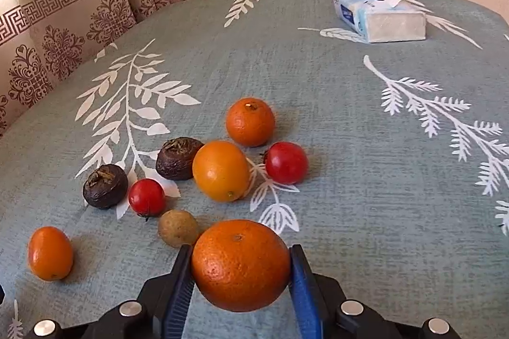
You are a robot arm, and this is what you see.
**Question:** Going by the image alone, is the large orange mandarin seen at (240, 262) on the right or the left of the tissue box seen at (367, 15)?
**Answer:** left

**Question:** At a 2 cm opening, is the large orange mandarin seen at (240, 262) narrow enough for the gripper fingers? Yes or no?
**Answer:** no

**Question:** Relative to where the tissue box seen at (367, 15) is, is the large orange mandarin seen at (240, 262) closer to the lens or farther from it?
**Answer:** closer

